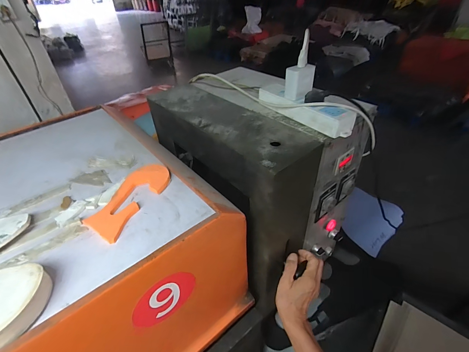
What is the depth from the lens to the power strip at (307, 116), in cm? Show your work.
Opposite edges: (258, 93), (353, 128)
Real size across the view ≈ 18.2 cm
Size in the image = √((353 - 258)² + (128 - 93)²) = 101 px
Focal length ≈ 260 px
Depth = focal length × real size / size in the image = 260 × 18.2 / 101 = 46.9 cm
